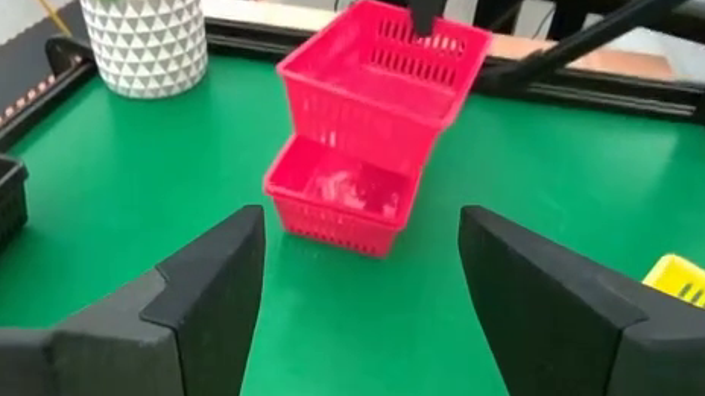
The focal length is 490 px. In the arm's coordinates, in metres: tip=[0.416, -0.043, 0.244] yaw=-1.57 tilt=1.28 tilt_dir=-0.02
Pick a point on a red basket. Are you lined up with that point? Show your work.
Red basket: pixel (389, 73)
Where the gripper would land, going straight down: below the picture
Offset right in the picture ≈ 0.059 m
Offset up in the picture ≈ 0.298 m
Picture right, in the arm's axes = (cos(yaw), sin(yaw)) = (cos(-1.57), sin(-1.57)) = (0.001, -1.000)
Picture up, in the arm's axes = (-sin(yaw), cos(yaw)) = (1.000, 0.001)
Move = offset right × picture right + offset up × picture up = 0.059 × (0.001, -1.000) + 0.298 × (1.000, 0.001) = (0.298, -0.059) m
Goal = tip + move = (0.416, -0.043) + (0.298, -0.059) = (0.714, -0.102) m
Length of the move = √(0.298² + (-0.059)²) = 0.304 m
Lined up (within 0.02 m)? 0.304 ≥ 0.02, so no
